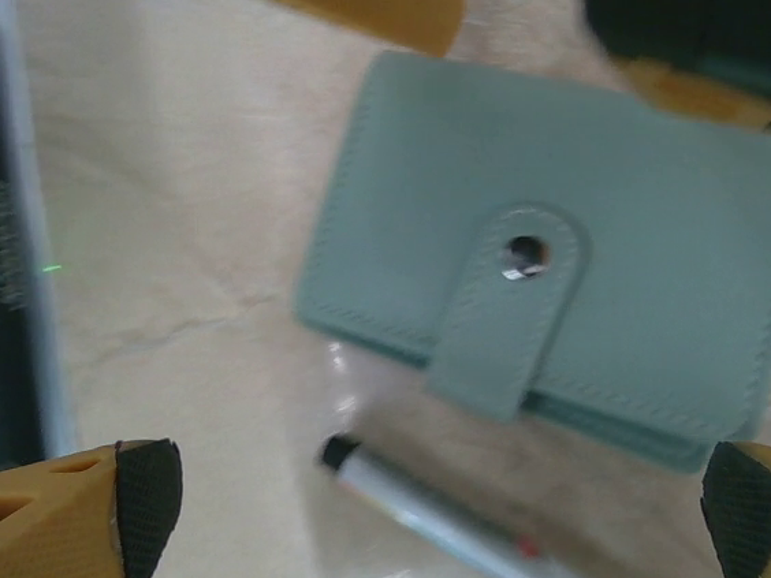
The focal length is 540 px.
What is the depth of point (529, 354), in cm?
12.2
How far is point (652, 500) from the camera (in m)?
0.12
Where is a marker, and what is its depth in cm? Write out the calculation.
Location: (506, 556)
Endpoints: (451, 554), (474, 514)
Size in pixels = √((474 - 451)² + (554 - 514)²) = 46 px
True size ≈ 1.1 cm
Distance = focal length × true size / size in pixels = 540 × 1.1 / 46 = 12.9 cm
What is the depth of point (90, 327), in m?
0.16
